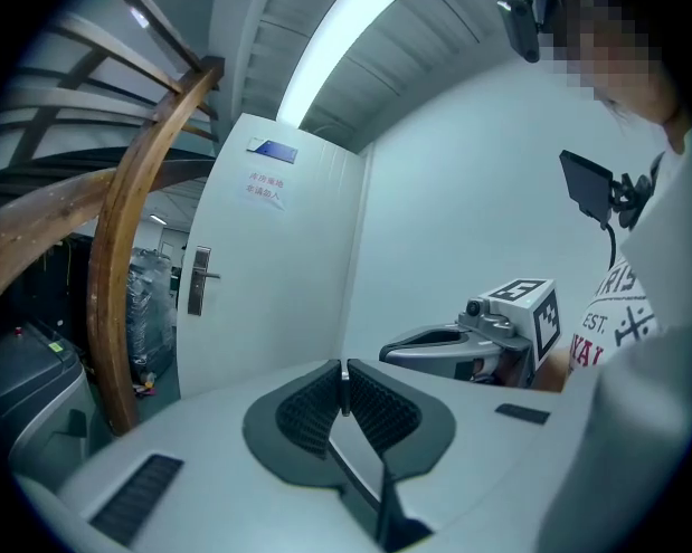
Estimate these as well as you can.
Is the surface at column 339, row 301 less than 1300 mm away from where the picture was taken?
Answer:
yes
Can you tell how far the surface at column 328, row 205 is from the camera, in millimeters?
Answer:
About 984 mm.
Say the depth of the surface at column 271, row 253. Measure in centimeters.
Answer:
84.6 cm.
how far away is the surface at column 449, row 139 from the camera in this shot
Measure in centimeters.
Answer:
It's about 58.9 cm away.
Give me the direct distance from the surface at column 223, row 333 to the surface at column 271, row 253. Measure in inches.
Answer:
Approximately 19.5 in.
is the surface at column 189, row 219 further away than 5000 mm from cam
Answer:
no
